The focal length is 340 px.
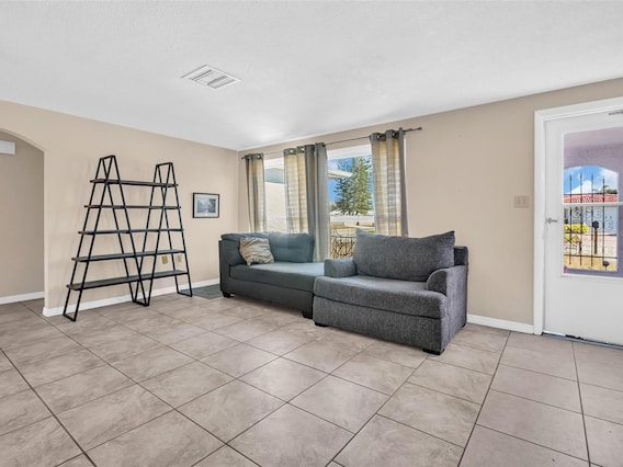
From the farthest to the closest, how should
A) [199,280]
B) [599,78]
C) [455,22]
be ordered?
[199,280] > [599,78] > [455,22]

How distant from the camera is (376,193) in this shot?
4.20 meters

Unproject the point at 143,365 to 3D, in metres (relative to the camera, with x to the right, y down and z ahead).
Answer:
(-1.26, 0.99, 2.47)

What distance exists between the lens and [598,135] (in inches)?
124

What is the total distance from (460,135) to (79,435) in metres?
4.00

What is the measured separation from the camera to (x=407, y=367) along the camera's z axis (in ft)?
8.26

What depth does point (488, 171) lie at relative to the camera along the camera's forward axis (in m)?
3.54

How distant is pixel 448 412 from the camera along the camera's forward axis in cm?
194

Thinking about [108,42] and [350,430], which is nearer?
[350,430]

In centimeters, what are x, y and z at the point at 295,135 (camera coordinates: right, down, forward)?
(-24, -141, 486)

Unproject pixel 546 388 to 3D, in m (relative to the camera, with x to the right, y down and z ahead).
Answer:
(1.51, 1.00, 2.24)

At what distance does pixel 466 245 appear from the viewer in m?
3.68

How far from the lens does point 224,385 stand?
86.6 inches

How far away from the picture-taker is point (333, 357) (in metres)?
2.67

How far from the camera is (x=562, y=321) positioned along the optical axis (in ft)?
10.8

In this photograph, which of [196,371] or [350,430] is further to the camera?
[196,371]

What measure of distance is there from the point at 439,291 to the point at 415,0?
2.09 meters

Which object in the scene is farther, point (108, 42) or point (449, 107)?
point (449, 107)

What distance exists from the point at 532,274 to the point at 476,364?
1.30 meters

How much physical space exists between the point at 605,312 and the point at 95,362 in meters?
4.28

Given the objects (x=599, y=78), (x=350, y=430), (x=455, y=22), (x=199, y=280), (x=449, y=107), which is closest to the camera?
(x=350, y=430)

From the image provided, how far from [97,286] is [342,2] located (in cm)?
358

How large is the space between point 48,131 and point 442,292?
14.4 ft
